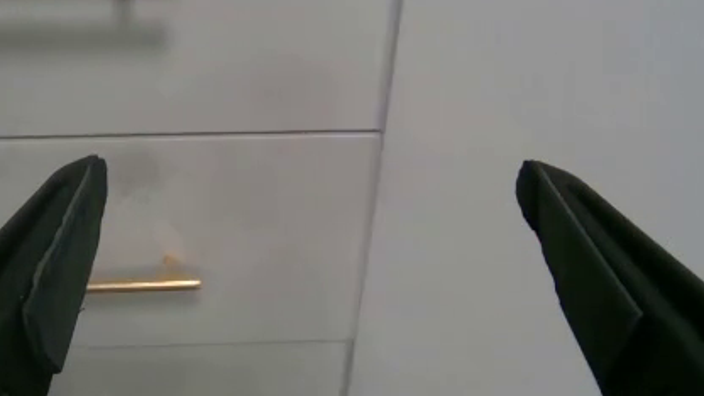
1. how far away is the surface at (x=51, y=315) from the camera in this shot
around 8.5 centimeters
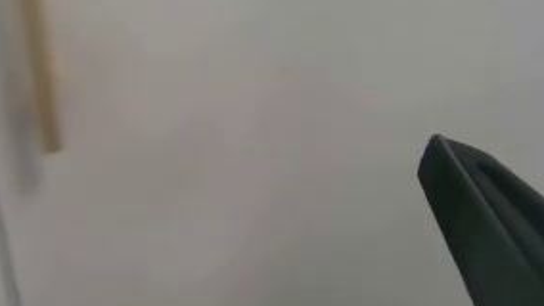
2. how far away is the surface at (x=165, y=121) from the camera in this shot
around 31.9 centimeters
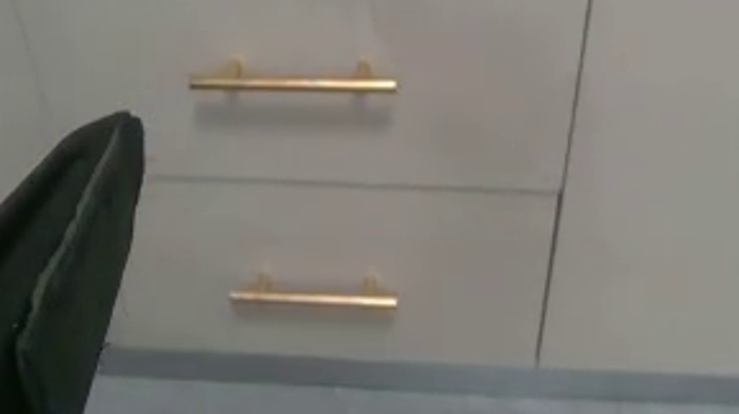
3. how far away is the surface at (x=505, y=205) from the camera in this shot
around 75.3 centimeters
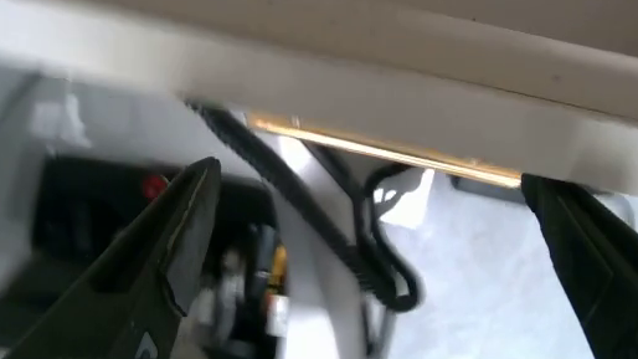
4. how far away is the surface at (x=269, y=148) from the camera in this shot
around 37.7 centimeters
